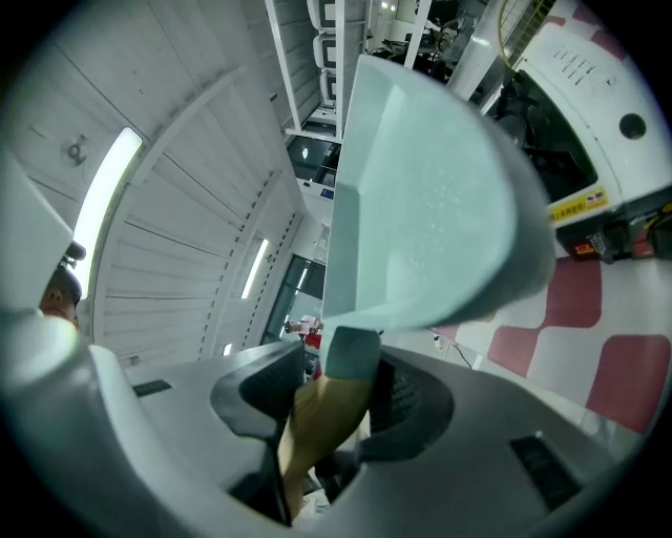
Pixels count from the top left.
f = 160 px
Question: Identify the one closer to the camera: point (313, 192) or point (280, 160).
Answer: point (280, 160)

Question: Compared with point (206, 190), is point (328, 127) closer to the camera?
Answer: no

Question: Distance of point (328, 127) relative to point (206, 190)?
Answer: about 17.3 feet

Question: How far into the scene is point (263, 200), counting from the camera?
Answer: about 8.6 feet

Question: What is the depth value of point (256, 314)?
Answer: about 13.9 feet

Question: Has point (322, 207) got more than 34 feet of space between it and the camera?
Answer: no

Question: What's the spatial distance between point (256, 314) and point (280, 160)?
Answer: about 12.9 feet

